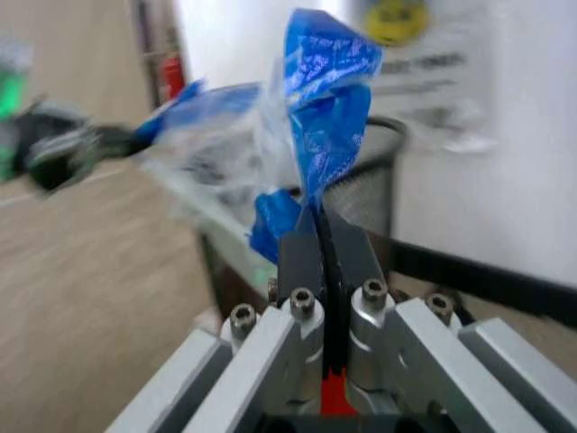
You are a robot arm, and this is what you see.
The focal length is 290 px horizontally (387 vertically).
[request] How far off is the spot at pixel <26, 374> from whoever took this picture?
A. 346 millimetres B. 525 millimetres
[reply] B
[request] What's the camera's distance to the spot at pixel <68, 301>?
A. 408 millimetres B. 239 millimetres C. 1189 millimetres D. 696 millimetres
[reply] D
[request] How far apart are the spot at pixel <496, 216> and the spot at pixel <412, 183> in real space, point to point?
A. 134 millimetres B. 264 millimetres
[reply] A
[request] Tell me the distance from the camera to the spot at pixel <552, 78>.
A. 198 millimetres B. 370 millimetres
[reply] B
